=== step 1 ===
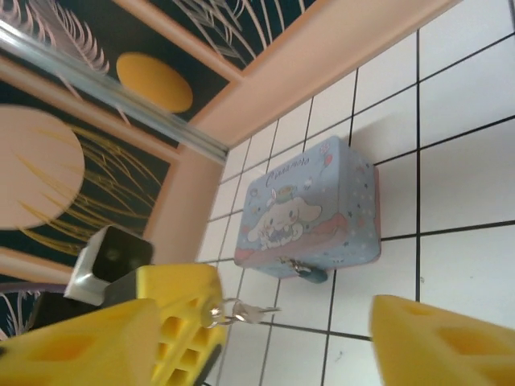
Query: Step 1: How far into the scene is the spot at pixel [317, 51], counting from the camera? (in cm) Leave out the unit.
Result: 54.3
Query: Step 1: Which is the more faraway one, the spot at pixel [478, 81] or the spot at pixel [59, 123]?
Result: spot at pixel [59, 123]
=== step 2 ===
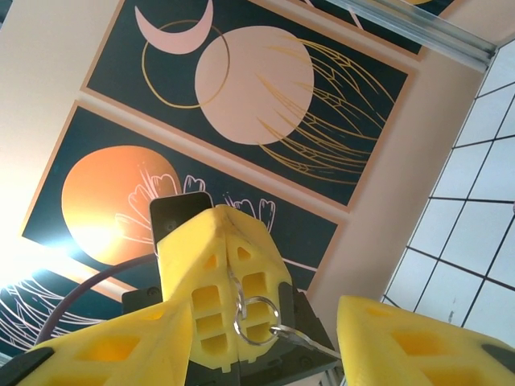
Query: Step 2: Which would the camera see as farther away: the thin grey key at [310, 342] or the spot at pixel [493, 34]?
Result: spot at pixel [493, 34]
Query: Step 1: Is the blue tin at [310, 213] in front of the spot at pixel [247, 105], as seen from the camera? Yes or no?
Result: Yes.
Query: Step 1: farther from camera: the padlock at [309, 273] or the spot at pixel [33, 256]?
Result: spot at pixel [33, 256]
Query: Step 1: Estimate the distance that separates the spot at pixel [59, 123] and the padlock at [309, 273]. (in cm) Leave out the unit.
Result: 63.1
